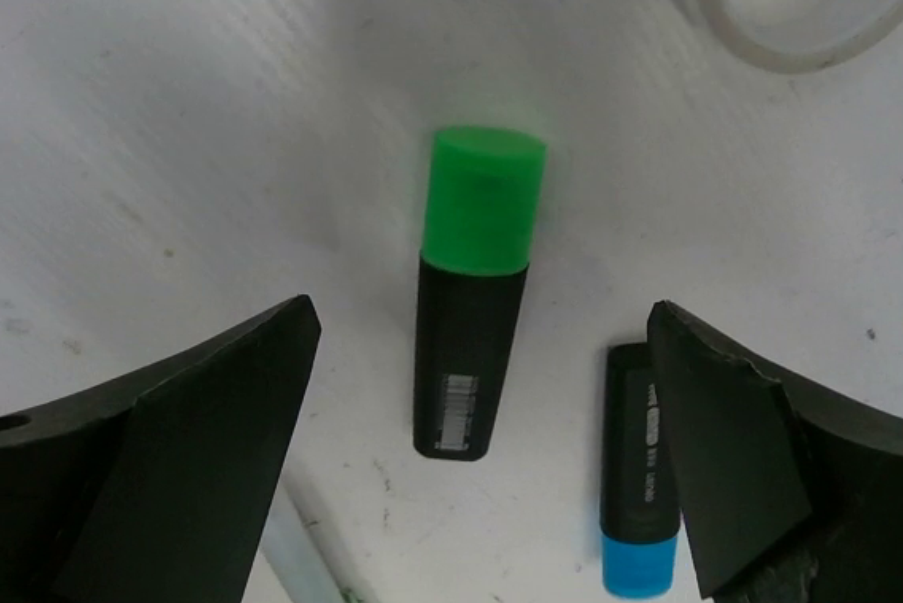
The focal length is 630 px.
Q: How far do I need to slide sideways to line up with the blue cap near [639, 567], in centimeters? Use a full sentence.
A: With respect to the gripper tips, the lateral displacement of the blue cap near [639, 567] is 5.2 cm to the right.
Q: Point to the green cap.
A: [484, 201]
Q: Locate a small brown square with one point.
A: This photo doesn't show any small brown square.
